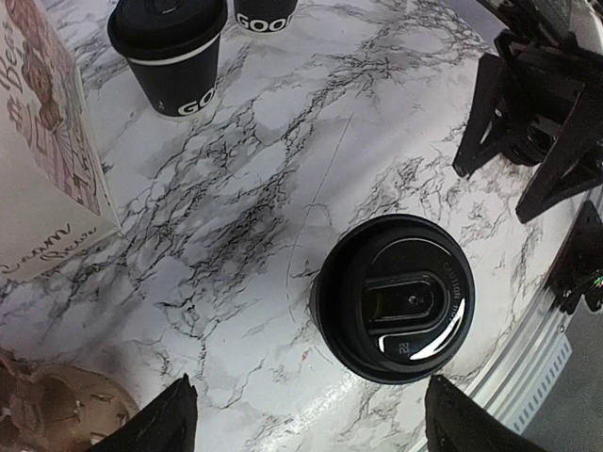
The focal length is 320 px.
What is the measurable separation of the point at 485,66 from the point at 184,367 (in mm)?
303

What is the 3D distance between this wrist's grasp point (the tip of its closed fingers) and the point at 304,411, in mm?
173

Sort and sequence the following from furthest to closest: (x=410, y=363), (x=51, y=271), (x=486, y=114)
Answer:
1. (x=51, y=271)
2. (x=486, y=114)
3. (x=410, y=363)

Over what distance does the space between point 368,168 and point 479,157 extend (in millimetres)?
130

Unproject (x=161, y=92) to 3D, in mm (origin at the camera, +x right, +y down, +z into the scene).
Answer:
(-116, -111, 218)

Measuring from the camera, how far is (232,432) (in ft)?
0.726

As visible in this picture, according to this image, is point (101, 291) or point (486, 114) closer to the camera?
point (486, 114)

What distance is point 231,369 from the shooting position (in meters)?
0.234

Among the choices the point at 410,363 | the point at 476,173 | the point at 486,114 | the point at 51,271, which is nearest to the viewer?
the point at 410,363

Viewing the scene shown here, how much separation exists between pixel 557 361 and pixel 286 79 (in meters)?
0.474

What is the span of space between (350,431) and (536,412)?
0.840 feet

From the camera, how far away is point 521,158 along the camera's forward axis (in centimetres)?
32.1

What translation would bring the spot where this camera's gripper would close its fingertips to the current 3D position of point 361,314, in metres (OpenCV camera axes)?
(0.022, -0.018, 0.039)

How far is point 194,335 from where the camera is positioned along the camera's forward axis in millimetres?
234

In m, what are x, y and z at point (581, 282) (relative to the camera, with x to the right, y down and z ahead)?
(0.376, 0.069, 0.321)

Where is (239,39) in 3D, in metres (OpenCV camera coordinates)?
(-0.076, -0.217, 0.307)

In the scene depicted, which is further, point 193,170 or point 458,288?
point 193,170

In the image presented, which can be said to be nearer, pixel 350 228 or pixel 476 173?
pixel 350 228

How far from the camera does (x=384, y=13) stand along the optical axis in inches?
14.40

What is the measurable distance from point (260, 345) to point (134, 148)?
20.9 cm

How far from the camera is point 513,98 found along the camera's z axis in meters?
0.160

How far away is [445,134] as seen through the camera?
1.083 ft

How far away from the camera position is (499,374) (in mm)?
280

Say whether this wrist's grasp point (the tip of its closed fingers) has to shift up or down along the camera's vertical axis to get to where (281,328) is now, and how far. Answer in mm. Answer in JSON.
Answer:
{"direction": "down", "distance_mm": 24}

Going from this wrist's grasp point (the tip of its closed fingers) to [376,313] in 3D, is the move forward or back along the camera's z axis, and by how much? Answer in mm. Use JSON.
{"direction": "forward", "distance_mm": 45}

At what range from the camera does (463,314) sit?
145 millimetres

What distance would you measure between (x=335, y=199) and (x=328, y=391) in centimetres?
16.8
